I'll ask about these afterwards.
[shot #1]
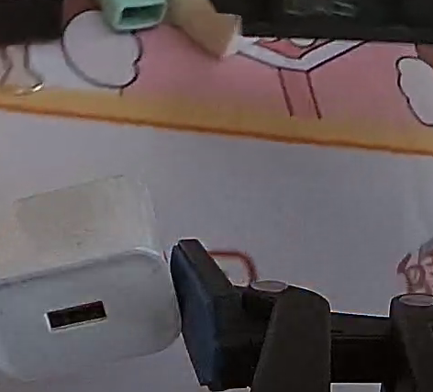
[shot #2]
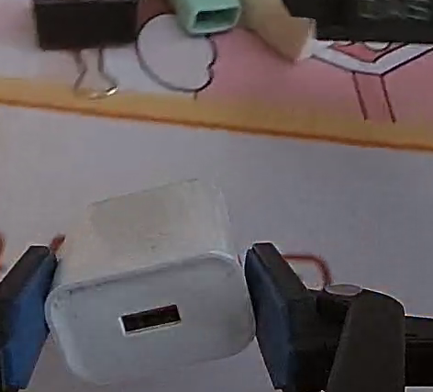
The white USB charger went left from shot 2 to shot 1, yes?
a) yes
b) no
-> a) yes
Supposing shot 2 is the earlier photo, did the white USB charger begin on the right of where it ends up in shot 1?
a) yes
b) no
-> a) yes
